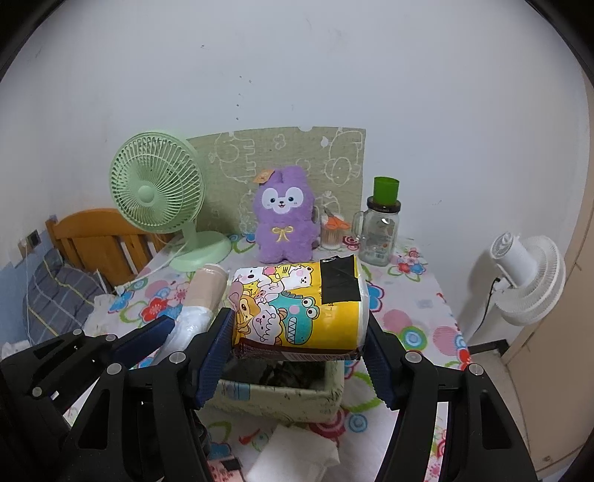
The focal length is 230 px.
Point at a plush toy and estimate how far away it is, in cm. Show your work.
Location: (287, 231)
Opposite edges: (256, 216), (312, 212)
Apparent span = sqrt((312 - 256)**2 + (216 - 212)**2) = 56 px
True span ~ 12.4 cm
Depth = focal length * true span / apparent span = 230 * 12.4 / 56 = 50.9 cm
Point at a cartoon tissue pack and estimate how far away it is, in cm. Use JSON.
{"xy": [296, 312], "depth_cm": 9.8}
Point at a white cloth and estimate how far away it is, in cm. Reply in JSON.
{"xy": [293, 442], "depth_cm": 18.5}
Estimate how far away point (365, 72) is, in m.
0.380
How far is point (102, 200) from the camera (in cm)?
60.6
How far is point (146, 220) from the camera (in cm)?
38.4
